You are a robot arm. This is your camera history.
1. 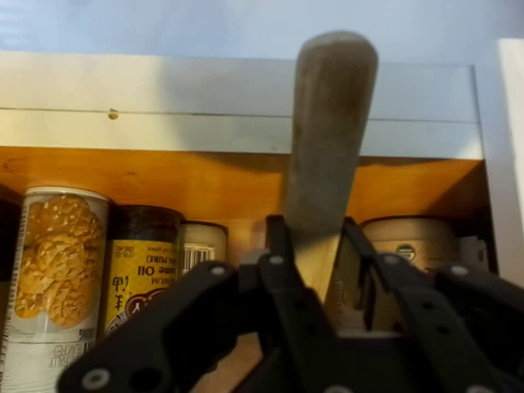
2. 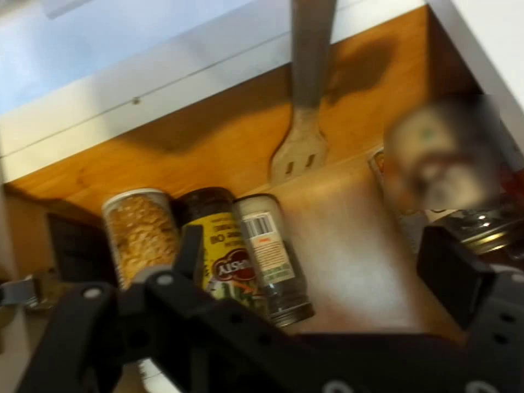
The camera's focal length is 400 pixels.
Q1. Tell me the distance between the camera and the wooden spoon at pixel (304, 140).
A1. 0.331 metres

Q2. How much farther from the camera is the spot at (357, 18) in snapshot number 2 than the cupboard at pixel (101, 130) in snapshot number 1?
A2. 0.047 metres

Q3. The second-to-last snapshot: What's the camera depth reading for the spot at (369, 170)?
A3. 0.215 metres

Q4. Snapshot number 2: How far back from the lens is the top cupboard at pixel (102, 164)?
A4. 0.265 metres

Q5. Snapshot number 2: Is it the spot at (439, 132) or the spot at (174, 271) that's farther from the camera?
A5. the spot at (439, 132)

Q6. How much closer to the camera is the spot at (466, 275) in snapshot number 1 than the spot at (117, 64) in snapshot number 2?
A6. 0.130 metres

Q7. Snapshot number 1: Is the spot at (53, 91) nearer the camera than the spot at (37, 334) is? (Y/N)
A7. Y

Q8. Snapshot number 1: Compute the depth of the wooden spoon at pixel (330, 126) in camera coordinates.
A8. 0.124 metres

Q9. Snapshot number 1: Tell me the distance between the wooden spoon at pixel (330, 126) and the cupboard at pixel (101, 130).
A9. 0.116 metres

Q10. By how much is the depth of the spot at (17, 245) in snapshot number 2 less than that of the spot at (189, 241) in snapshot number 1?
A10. 0.134 metres

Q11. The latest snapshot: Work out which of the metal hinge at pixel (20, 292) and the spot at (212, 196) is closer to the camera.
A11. the metal hinge at pixel (20, 292)

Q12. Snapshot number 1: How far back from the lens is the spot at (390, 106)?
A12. 0.200 metres

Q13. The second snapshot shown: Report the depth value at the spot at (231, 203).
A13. 0.384 metres

